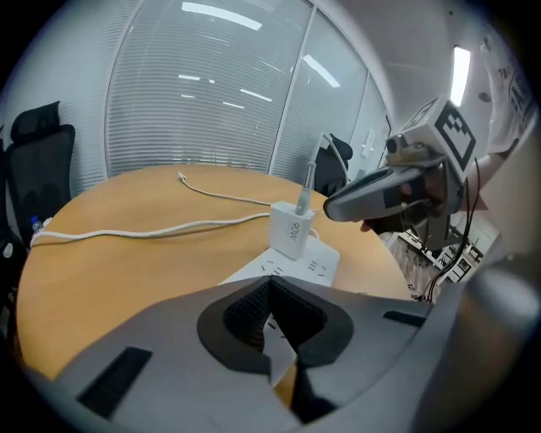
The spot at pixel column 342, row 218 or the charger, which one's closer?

The spot at pixel column 342, row 218 is nearer.

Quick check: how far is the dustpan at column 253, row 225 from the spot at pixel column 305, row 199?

I don't see the dustpan anywhere in the frame.

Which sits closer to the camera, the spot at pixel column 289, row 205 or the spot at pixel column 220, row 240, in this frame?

The spot at pixel column 289, row 205 is nearer.

